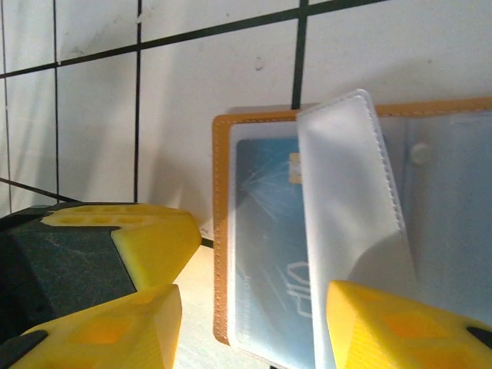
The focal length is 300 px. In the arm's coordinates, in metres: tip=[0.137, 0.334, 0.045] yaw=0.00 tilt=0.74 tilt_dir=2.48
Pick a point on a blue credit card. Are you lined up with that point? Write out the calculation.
Blue credit card: at (265, 231)
Going straight down, the gripper lands at: (288, 278)
Offset right in the image ≈ -0.010 m
Offset up in the image ≈ 0.017 m
Image right, in the arm's axes = (cos(yaw), sin(yaw)) = (cos(0.00), sin(0.00)) = (1.000, 0.000)
Image up, in the arm's axes = (-sin(yaw), cos(yaw)) = (0.000, 1.000)
Move = offset right × image right + offset up × image up = -0.010 × (1.000, 0.000) + 0.017 × (0.000, 1.000) = (-0.010, 0.017) m
Goal = tip + move = (0.137, 0.334) + (-0.010, 0.017) = (0.127, 0.351) m
Distance to move = √((-0.010)² + 0.017²) = 0.01972 m
Lined up (within 0.02 m)? 0.01972 < 0.02, so yes
